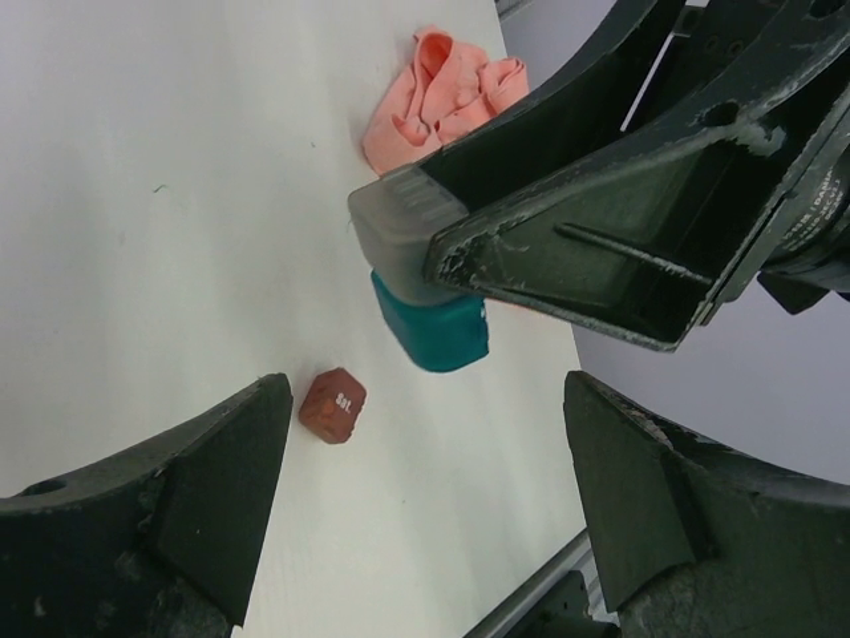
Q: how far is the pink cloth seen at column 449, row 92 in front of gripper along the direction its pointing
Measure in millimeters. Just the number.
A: 402
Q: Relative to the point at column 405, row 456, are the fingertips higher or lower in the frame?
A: higher
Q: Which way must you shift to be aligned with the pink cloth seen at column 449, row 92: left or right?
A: right
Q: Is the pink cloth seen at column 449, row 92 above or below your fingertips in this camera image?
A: above
